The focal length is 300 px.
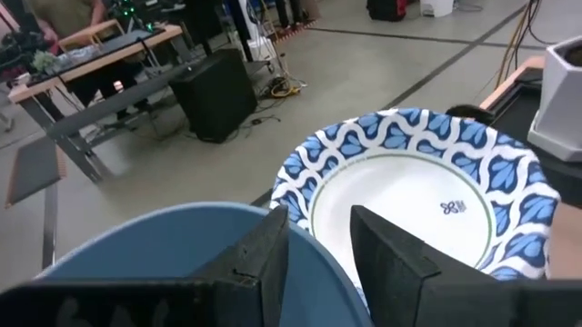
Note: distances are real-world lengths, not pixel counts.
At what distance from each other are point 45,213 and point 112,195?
0.566 metres

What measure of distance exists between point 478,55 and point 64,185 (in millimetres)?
3666

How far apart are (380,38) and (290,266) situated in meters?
3.575

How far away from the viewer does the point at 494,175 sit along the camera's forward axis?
209 millimetres

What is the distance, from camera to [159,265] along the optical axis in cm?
14.7

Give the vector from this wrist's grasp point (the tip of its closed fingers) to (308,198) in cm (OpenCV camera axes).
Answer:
(0.2, 0.8, 13.5)

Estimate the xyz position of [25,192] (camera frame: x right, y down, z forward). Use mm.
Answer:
(-2306, 222, 2511)

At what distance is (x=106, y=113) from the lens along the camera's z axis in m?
2.304

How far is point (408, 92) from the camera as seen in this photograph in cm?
228.3

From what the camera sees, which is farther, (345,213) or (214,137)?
(214,137)

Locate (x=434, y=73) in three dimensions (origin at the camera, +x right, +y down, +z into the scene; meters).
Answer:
(1.156, -0.768, 2.408)

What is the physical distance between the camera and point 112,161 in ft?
8.441

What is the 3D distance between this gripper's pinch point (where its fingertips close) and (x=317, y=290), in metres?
0.029

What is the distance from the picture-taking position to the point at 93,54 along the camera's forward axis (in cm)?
212.7

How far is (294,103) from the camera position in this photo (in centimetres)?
257.5

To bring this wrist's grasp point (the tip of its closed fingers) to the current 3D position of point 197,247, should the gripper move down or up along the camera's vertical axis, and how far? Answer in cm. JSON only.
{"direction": "down", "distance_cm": 2.2}

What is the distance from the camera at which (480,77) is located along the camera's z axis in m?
2.193

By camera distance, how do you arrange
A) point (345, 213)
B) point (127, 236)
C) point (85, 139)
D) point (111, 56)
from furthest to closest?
point (85, 139) → point (111, 56) → point (345, 213) → point (127, 236)

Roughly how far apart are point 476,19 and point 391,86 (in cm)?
151.5

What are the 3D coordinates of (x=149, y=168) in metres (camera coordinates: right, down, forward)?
(-1.139, 0.017, 2.322)

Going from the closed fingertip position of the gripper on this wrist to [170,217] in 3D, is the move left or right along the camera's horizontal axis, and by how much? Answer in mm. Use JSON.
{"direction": "left", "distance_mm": 70}

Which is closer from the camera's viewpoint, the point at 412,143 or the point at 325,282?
the point at 325,282

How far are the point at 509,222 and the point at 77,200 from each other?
8.992 feet

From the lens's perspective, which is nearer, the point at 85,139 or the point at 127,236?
the point at 127,236

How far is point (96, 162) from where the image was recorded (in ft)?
8.675

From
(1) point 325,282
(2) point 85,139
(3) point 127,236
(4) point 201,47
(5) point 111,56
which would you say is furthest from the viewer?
(4) point 201,47

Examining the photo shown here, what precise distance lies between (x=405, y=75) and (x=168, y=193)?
2.100m
